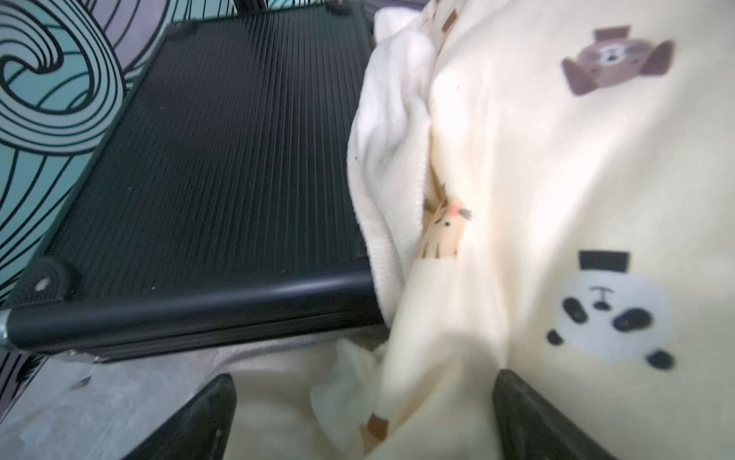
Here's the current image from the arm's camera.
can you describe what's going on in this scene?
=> a black case with ridged sides sits next to a rumpled cream cloth printed with cartoon animals. behind the case there's a teal and purple surface with black swirling lines. two dark, blurry gripper tips poke in at the bottom edge.
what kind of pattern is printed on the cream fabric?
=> it has little cartoon animals on it, including a panda.
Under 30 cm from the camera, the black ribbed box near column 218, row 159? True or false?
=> True
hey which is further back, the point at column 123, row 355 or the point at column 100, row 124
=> It would be the point at column 100, row 124.
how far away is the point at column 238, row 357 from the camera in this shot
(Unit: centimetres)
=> 15.6 cm, roughly.
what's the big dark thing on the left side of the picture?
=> a black ribbed case
